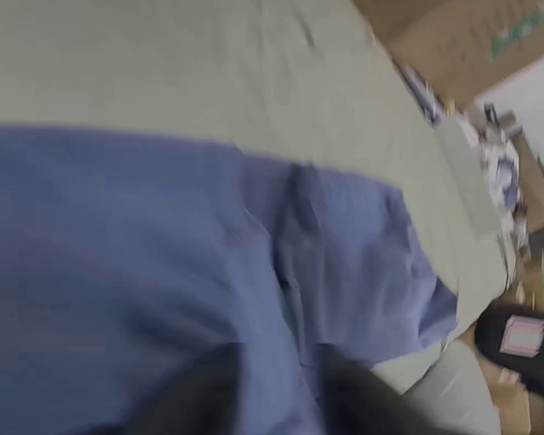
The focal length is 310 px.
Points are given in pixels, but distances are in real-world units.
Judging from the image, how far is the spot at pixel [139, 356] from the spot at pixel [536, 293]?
Roughly 69.7 inches.
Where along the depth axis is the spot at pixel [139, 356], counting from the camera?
Roughly 4.7 inches from the viewpoint.
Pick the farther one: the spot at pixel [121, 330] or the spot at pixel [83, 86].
The spot at pixel [83, 86] lies farther out.
